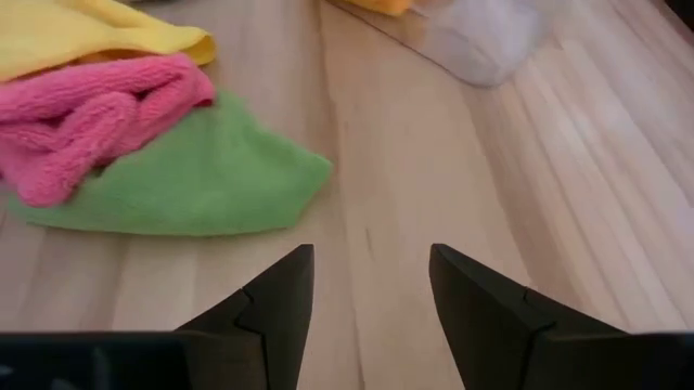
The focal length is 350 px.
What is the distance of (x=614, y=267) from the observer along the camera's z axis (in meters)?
0.224

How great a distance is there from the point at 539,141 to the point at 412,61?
124 mm

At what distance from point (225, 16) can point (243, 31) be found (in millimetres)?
29

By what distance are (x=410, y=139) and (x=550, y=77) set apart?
0.154 meters

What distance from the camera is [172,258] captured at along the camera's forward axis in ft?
0.670

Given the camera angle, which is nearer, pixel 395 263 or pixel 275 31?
pixel 395 263

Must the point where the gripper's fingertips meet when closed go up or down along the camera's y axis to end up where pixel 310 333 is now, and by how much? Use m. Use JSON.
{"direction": "down", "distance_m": 0.056}

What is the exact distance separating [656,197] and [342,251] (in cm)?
23.3

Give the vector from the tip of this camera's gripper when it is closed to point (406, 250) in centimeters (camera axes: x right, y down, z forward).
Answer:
(2.6, 1.5, 10.9)

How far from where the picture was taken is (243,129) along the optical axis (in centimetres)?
22.9

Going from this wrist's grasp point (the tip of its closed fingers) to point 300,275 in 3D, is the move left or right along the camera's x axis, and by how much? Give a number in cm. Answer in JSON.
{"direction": "left", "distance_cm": 2.1}

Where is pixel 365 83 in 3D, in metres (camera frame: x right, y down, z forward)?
(0.016, -0.092, 0.288)

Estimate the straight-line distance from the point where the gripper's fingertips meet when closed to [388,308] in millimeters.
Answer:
102

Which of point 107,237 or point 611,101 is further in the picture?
point 611,101

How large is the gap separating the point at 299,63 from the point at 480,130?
15.7cm

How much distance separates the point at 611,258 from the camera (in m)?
0.227

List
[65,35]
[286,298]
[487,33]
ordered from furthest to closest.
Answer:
[487,33] > [65,35] > [286,298]

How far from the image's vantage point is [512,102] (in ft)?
0.953

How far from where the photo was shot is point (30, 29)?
0.197 m

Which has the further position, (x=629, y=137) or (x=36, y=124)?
(x=629, y=137)

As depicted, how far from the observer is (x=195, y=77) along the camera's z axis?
0.213 meters

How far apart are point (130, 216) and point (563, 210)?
0.889ft

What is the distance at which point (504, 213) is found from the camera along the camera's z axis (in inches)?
9.32

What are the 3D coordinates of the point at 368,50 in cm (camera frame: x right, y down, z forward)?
(1.9, -12.9, 30.9)

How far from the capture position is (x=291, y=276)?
0.080 m

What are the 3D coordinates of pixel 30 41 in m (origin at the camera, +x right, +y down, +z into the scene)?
(-0.173, -0.085, 0.192)

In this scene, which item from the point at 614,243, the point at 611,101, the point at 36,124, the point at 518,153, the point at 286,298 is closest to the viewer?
the point at 286,298
